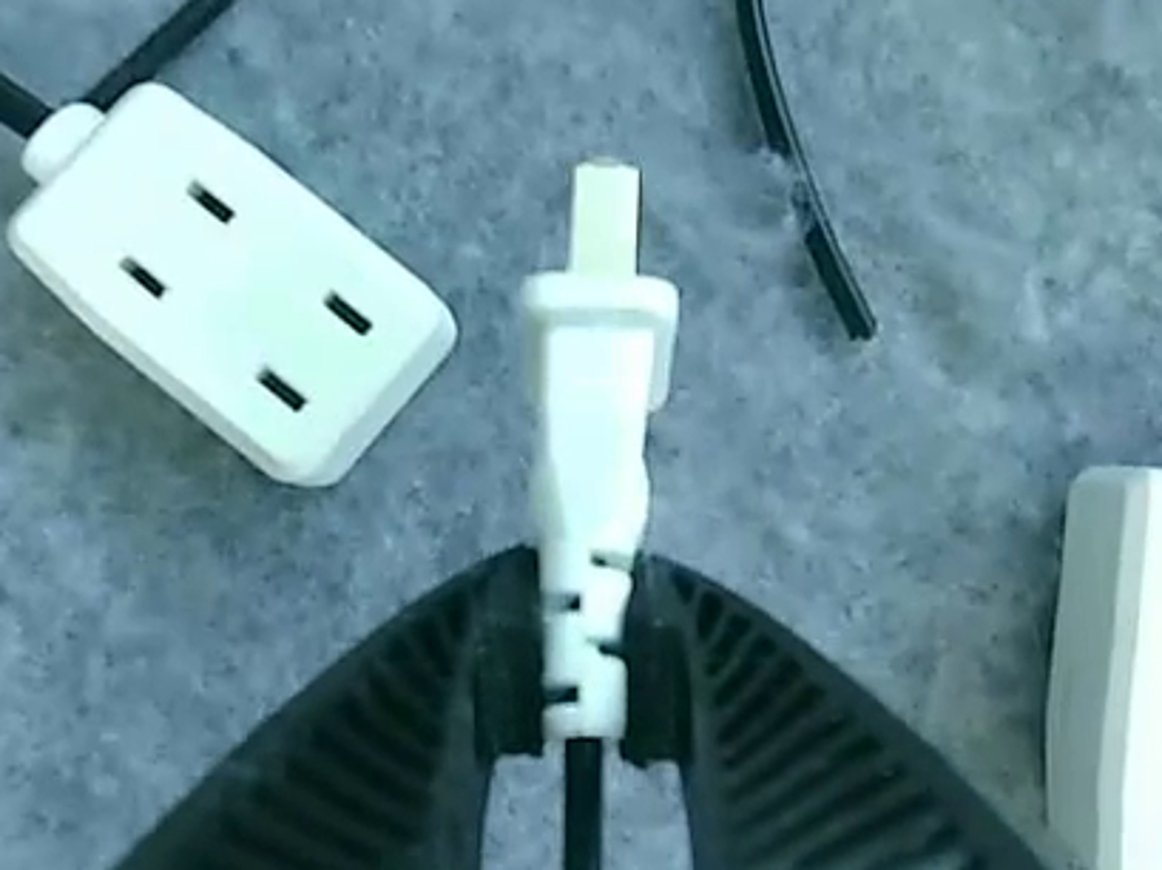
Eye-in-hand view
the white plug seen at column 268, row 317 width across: 29 millimetres
